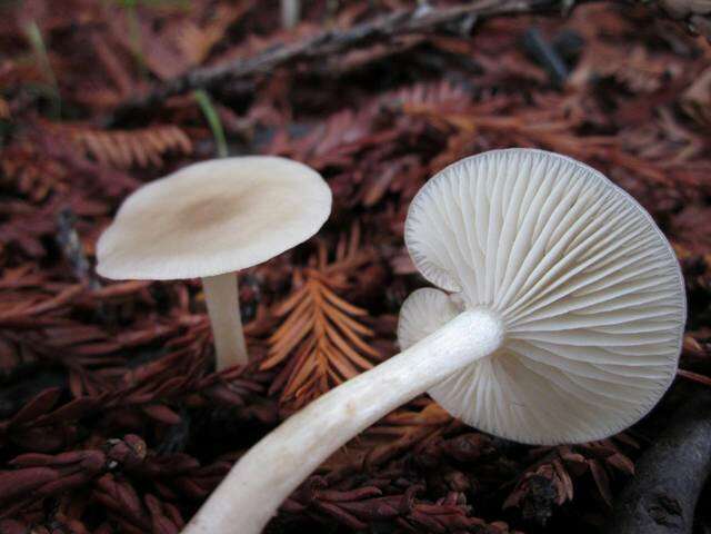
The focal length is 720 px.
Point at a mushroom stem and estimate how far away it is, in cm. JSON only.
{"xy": [226, 319], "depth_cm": 11.0}
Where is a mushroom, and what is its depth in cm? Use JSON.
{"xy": [214, 231], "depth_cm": 10.3}
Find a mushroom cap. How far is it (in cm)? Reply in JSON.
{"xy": [547, 296], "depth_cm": 10.0}
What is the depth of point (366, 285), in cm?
12.3
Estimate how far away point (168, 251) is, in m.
0.10
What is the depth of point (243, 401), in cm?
10.8
